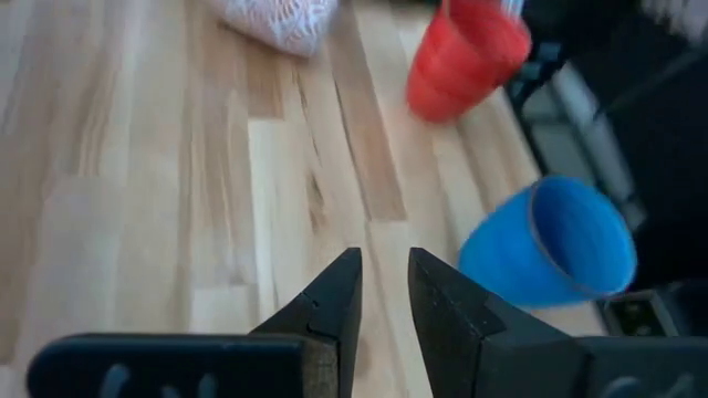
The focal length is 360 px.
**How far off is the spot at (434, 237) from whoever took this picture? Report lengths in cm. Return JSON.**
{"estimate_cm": 32.5}

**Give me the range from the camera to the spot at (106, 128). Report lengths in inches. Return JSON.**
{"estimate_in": 10.6}

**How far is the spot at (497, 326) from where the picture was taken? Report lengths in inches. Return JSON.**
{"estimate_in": 2.4}

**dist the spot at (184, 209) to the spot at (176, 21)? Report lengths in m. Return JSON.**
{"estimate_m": 0.197}

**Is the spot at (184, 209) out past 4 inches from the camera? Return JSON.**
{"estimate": true}

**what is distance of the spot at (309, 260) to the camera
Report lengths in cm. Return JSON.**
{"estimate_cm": 27.6}

